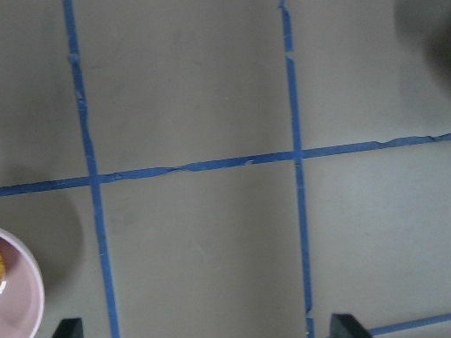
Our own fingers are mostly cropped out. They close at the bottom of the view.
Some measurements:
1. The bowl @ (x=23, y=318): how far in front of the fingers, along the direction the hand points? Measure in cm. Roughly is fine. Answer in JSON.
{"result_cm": 25}
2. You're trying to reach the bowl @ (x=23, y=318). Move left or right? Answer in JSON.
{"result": "left"}
